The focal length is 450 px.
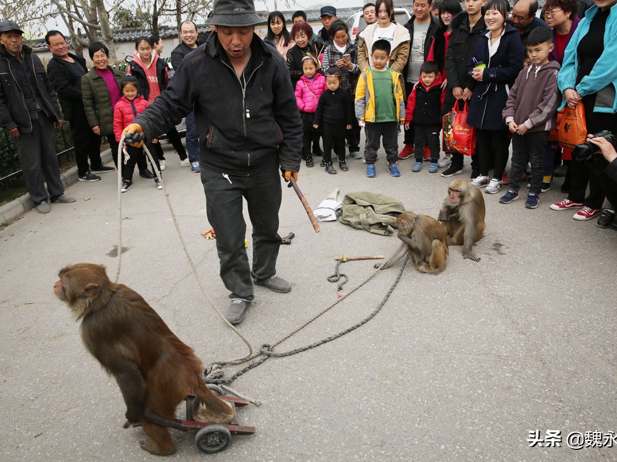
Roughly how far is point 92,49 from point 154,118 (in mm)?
5104

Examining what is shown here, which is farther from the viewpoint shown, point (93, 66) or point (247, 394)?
point (93, 66)

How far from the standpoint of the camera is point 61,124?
6.34 metres

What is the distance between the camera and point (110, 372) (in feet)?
7.21

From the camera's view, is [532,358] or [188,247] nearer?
[532,358]

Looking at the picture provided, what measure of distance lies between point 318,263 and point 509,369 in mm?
2007

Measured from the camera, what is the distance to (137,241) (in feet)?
16.6

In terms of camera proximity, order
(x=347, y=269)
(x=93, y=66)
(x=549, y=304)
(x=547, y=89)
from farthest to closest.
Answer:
(x=93, y=66), (x=547, y=89), (x=347, y=269), (x=549, y=304)

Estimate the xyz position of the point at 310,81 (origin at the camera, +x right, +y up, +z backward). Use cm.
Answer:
(4, 238, -717)

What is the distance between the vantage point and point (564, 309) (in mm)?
3426

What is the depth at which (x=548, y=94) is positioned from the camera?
500 cm

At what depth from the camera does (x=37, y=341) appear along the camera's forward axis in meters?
3.39

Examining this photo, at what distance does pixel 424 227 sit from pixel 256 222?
154 centimetres

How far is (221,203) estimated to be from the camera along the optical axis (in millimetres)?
3268

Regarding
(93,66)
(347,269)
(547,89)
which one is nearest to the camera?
(347,269)

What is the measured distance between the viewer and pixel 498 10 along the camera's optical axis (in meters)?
5.40

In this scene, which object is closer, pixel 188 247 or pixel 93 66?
pixel 188 247

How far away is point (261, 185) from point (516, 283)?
7.53ft

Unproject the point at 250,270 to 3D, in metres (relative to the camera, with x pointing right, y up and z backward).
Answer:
(-0.47, -0.32, -3.65)

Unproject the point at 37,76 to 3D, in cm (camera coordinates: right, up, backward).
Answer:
(-346, 197, -575)

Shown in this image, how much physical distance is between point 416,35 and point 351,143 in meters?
1.94

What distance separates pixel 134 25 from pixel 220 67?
55.4 feet

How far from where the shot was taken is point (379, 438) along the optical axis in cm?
242
